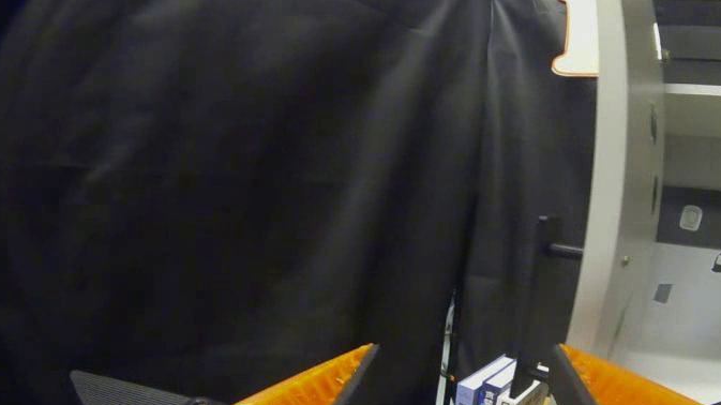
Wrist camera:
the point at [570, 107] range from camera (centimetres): 64.4
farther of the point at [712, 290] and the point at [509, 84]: point at [509, 84]
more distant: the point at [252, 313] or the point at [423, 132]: point at [423, 132]
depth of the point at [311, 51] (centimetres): 55.4
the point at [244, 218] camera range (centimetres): 52.8
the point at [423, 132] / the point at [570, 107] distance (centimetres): 35.0
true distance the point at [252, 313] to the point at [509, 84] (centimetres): 80.2
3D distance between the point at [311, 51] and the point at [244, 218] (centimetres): 33.3
